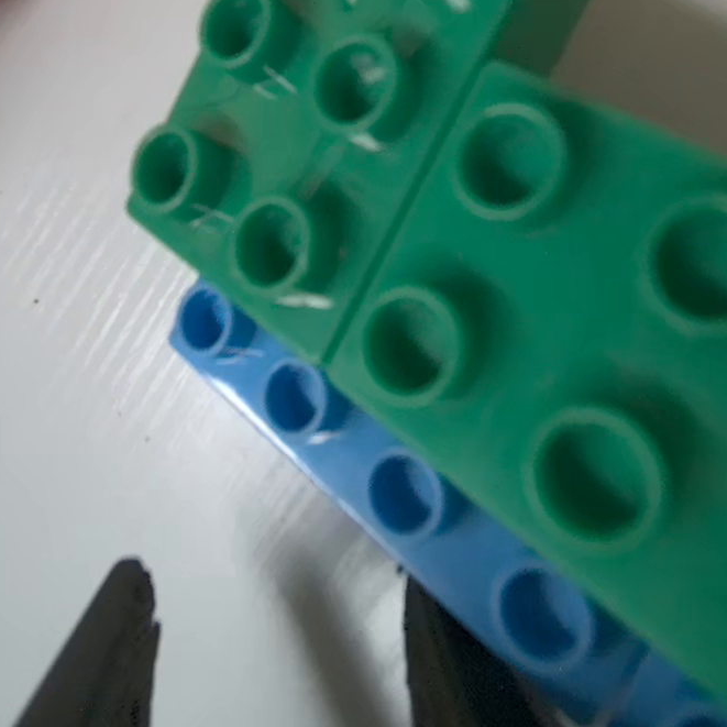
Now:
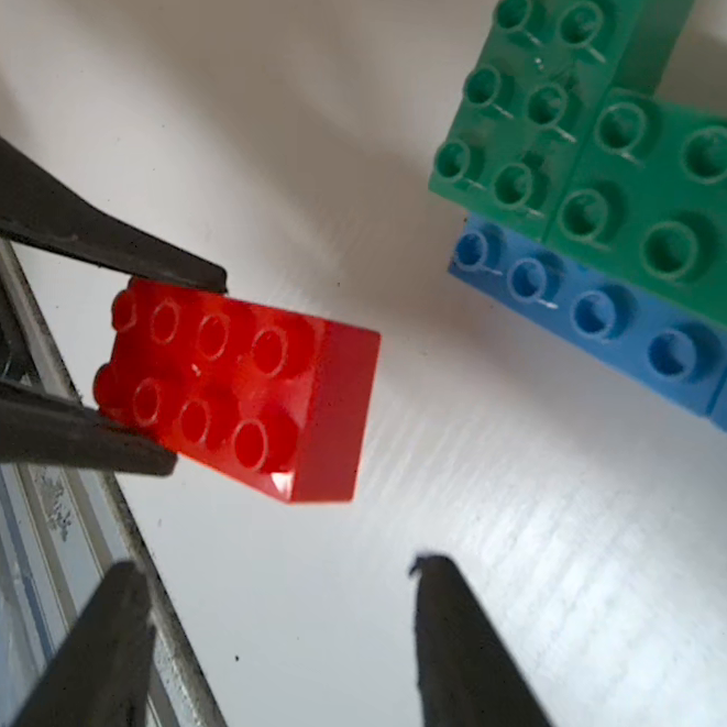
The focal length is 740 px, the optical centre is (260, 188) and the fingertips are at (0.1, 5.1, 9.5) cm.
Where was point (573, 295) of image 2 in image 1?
[374, 445]
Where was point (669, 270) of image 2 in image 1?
[591, 527]
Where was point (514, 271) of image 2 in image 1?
[274, 372]
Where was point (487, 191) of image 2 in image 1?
[225, 243]
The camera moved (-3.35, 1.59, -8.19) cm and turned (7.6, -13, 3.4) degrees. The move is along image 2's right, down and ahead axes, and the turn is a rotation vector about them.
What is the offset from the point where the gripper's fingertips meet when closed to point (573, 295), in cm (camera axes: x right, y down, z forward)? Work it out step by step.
Match in image 1: (374, 445)
Lens distortion: small
With the camera's turn undone = (374, 445) rotated by (-7.6, 13, -3.4) degrees = (589, 570)
Parallax in y = 570 − 295 = 275 px
Pixels from centre = 570 − 188 = 382 px
Depth = (focal length × move down − pixels from centre × move ahead) / parallax = (740 × 1.59 − 382 × (-8.19)) / 275 = (1176.6 − (-3128.58)) / 275 = 4305.18 / 275 = 15.7 cm
Right of the camera ≈ 6.6 cm
Down from the camera ≈ 2.1 cm
Offset = (right, down, depth) − fingertips = (6.6, 2.1, 15.7) − (0.1, 5.1, 9.5) = (6.5, -3.0, 6.2) cm
Would the fingertips close on that exact spot? no
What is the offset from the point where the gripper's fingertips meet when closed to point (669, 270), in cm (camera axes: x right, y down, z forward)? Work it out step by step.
Match in image 1: (591, 527)
Lens distortion: small
With the camera's turn undone = (591, 527) rotated by (-7.6, 13, -3.4) degrees = (889, 689)
Parallax in y = 689 − 270 = 419 px
Pixels from centre = 689 − 188 = 501 px
Depth = (focal length × move down − pixels from centre × move ahead) / parallax = (740 × 1.59 − 501 × (-8.19)) / 419 = (1176.6 − (-4103.19)) / 419 = 5279.79 / 419 = 12.6 cm
Right of the camera = (x − centre x) × depth / focal length = (669 − 260) × 12.6 / 740 = 7.0 cm
Down from the camera = (y − centre y) × depth / focal length = (270 − 188) × 12.6 / 740 = 1.4 cm
Offset = (right, down, depth) − fingertips = (7.0, 1.4, 12.6) − (0.1, 5.1, 9.5) = (6.9, -3.7, 3.1) cm
Would the fingertips close on that exact spot? no
